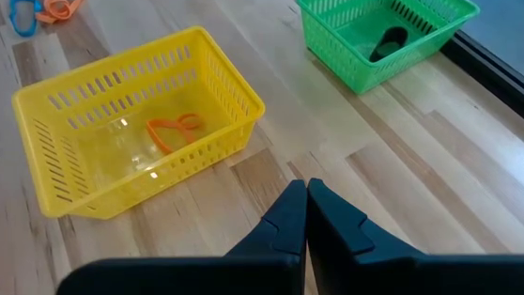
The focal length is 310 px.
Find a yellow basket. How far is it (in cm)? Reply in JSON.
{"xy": [134, 122], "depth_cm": 27.5}
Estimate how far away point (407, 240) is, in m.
0.235
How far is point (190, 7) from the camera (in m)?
0.371
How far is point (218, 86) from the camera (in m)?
0.274
